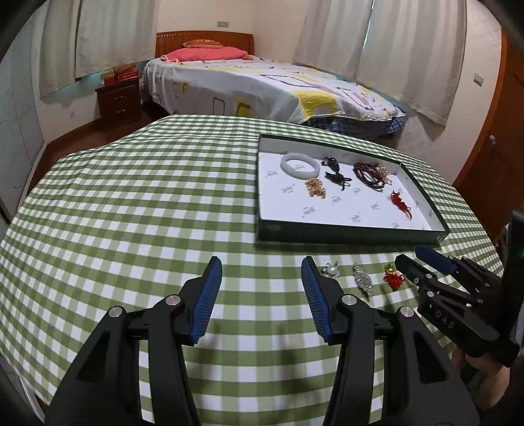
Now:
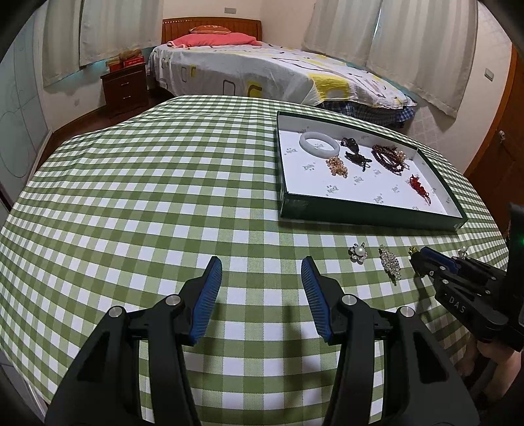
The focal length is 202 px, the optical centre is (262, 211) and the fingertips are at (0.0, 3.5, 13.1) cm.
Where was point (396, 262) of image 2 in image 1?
[368, 280]
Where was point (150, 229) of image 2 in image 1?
[140, 251]
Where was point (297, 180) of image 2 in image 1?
[274, 204]
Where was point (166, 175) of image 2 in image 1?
[154, 199]
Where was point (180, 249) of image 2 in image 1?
[166, 269]
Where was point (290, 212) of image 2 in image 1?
[266, 234]
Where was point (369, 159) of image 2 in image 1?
[349, 178]
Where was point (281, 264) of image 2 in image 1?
[256, 283]
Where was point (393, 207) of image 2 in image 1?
[369, 228]
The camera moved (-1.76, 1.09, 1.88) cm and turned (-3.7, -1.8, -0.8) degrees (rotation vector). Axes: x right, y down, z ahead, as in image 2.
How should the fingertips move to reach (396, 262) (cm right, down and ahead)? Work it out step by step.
In image 1: (368, 280)
Lens distortion: too large to triangulate
Depth by eye ≈ 18.0 cm
Right of the camera ≈ 14.6 cm
Down from the camera ≈ 5.6 cm
From the fingertips = (right, down, depth) - fingertips = (14.6, 5.6, 18.0) - (0.0, 3.5, 13.1) = (14.6, 2.1, 4.9) cm
Between the fingers? no
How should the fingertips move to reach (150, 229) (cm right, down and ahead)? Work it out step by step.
In image 1: (140, 251)
Lens distortion: too large to triangulate
Depth by eye ≈ 17.7 cm
Right of the camera ≈ -11.0 cm
Down from the camera ≈ 1.8 cm
From the fingertips = (right, down, depth) - fingertips = (-11.0, 1.8, 17.7) - (0.0, 3.5, 13.1) = (-11.0, -1.7, 4.6) cm
Between the fingers? no
